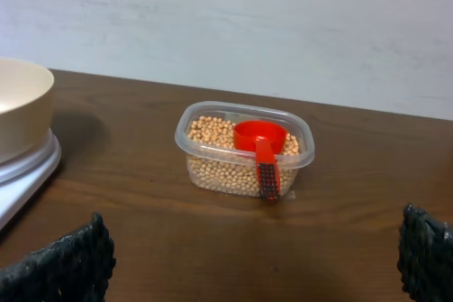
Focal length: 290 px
The scale located at (0, 186), left or right of the fingertips, and how much?
24.3 cm left
Is the bowl located at (8, 84) on the gripper's right or left side?
left
Project the fingertip-to-scale located at (0, 186) vector onto the approach axis: how long is it?
about 16.3 cm
How much further along its pointing direction must the tool tip go to reach the level of the bowl located at (8, 84)?
about 26.7 cm
